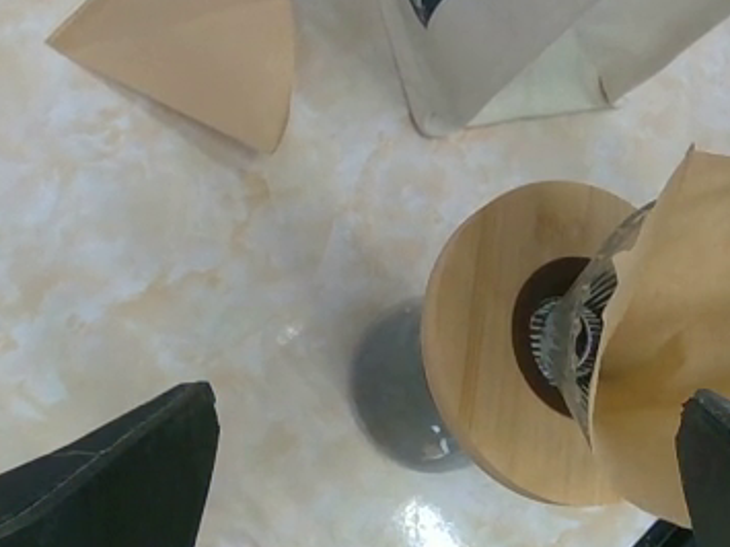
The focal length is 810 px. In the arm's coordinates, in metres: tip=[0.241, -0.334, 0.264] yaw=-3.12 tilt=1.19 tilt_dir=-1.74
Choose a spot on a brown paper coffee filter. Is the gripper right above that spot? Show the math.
Brown paper coffee filter: pixel (190, 23)
Where the gripper would land: (220, 487)
Offset right in the picture ≈ -0.034 m
Offset up in the picture ≈ 0.215 m
Picture right, in the arm's axes = (cos(yaw), sin(yaw)) = (cos(-3.12), sin(-3.12)) = (-1.000, -0.022)
Picture up, in the arm's axes = (-sin(yaw), cos(yaw)) = (0.022, -1.000)
Move = offset right × picture right + offset up × picture up = -0.034 × (-1.000, -0.022) + 0.215 × (0.022, -1.000) = (0.039, -0.214) m
Target = tip + move = (0.241, -0.334) + (0.039, -0.214) = (0.280, -0.548) m
Length of the move = √(0.039² + (-0.214)²) = 0.218 m
Lined up (within 0.02 m)? 0.218 ≥ 0.02, so no
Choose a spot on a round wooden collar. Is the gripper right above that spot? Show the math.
Round wooden collar: pixel (515, 434)
Where the gripper would land: (220, 487)
Offset right in the picture ≈ 0.075 m
Offset up in the picture ≈ 0.011 m
Picture right, in the arm's axes = (cos(yaw), sin(yaw)) = (cos(-3.12), sin(-3.12)) = (-1.000, -0.022)
Picture up, in the arm's axes = (-sin(yaw), cos(yaw)) = (0.022, -1.000)
Move = offset right × picture right + offset up × picture up = 0.075 × (-1.000, -0.022) + 0.011 × (0.022, -1.000) = (-0.075, -0.013) m
Target = tip + move = (0.241, -0.334) + (-0.075, -0.013) = (0.166, -0.347) m
Length of the move = √((-0.075)² + (-0.013)²) = 0.076 m
Lined up (within 0.02 m)? 0.076 ≥ 0.02, so no
